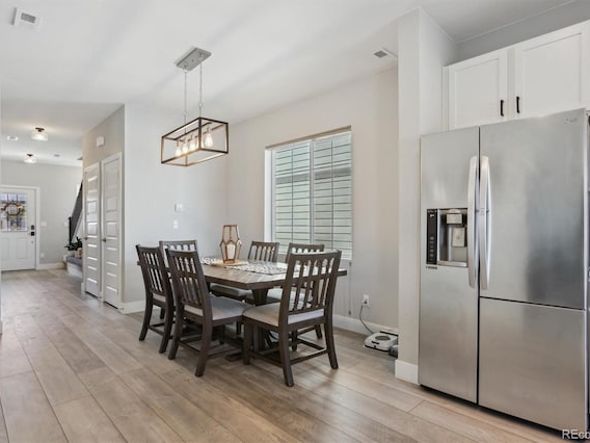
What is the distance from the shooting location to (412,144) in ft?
8.65

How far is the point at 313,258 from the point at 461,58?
2.16 meters

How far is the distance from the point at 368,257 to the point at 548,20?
7.94 ft

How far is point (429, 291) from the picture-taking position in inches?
95.2

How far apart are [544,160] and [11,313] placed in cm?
582

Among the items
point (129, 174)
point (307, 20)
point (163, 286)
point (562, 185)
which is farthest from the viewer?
point (129, 174)

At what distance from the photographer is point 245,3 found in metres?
2.54

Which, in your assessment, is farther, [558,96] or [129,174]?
[129,174]

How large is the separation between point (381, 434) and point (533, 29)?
2991mm

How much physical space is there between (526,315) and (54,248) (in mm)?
10285

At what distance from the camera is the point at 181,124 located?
208 inches

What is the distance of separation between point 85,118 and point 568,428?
20.3 ft

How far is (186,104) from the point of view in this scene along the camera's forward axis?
4727 millimetres

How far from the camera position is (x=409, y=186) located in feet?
8.73

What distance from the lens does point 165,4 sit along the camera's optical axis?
99.9 inches

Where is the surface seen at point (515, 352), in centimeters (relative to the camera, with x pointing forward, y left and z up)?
(207, -128, -76)

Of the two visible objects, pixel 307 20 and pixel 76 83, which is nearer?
pixel 307 20

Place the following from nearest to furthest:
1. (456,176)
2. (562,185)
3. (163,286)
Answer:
(562,185) → (456,176) → (163,286)

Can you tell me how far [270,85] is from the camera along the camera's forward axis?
405 centimetres

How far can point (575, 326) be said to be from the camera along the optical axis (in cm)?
190

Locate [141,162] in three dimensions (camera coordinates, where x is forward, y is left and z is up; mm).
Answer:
(4829, 2063, 791)

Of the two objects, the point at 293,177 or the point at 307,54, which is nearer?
the point at 307,54

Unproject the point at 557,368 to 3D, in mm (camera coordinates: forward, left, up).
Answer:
(1939, -1428, -800)
